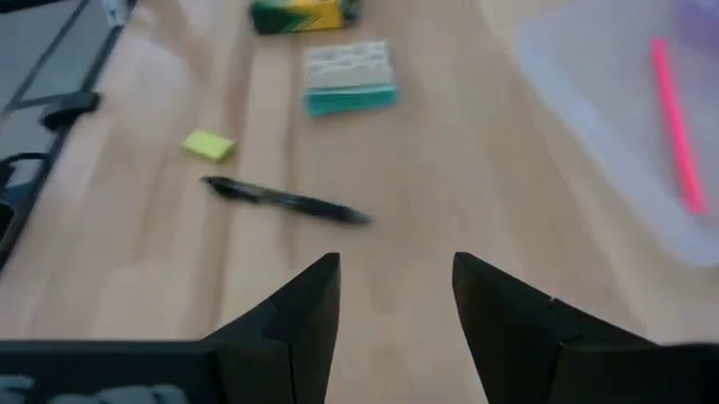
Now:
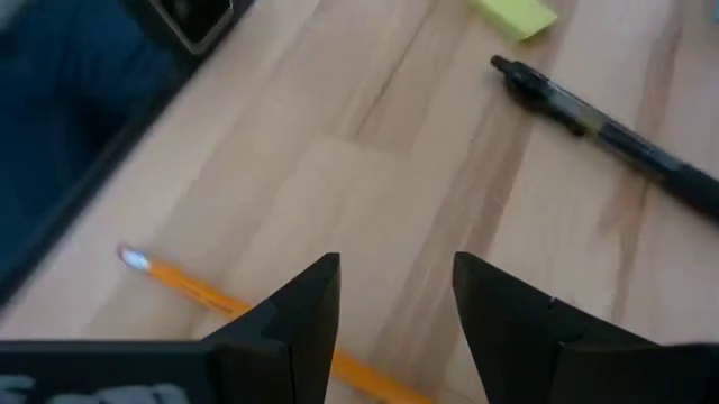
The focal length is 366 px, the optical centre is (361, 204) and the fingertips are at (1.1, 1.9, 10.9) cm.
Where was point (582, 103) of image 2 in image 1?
[251, 185]
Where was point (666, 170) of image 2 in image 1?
[295, 204]
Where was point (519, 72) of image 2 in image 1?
[216, 181]
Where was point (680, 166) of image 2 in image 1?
[299, 200]
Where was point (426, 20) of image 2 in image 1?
[164, 167]
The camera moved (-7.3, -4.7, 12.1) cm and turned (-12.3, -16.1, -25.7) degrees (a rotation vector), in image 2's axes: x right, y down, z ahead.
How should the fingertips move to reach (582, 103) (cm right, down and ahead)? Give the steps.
Match in image 1: (251, 185)
Lens distortion: small
Corrected for the turn = (251, 185) rotated by (12.3, 16.1, 25.7) degrees = (388, 84)
Parallax in x = 388 − 582 = -194 px
Pixels from centre = 388 − 361 = 27 px
Depth = (focal length × move right − pixels from centre × move ahead) / parallax = (366 × (-7.3) − 27 × 12.1) / (-194) = (-2671.8 − 326.7) / (-194) = -2998.5 / (-194) = 15.5 cm
Right of the camera = (x − centre x) × depth / focal length = (582 − 361) × 15.5 / 366 = 9.4 cm
Down from the camera = (y − centre y) × depth / focal length = (103 − 204) × 15.5 / 366 = -4.3 cm
From the fingertips = (right, down, depth) − fingertips = (9.4, -4.3, 15.5) − (1.1, 1.9, 10.9) = (8.3, -6.2, 4.6) cm
Is that point where the fingertips would close? no
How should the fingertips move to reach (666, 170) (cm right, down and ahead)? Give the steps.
Match in image 1: (295, 204)
Lens distortion: small
Corrected for the turn = (295, 204) rotated by (12.3, 16.1, 25.7) degrees = (420, 120)
Parallax in x = 420 − 666 = -246 px
Pixels from centre = 420 − 361 = 59 px
Depth = (focal length × move right − pixels from centre × move ahead) / parallax = (366 × (-7.3) − 59 × 12.1) / (-246) = (-2671.8 − 713.9) / (-246) = -3385.7 / (-246) = 13.8 cm
Right of the camera ≈ 11.7 cm
Down from the camera ≈ -1.3 cm
From the fingertips = (right, down, depth) − fingertips = (11.7, -1.3, 13.8) − (1.1, 1.9, 10.9) = (10.6, -3.2, 2.9) cm
Is that point where the fingertips would close? no
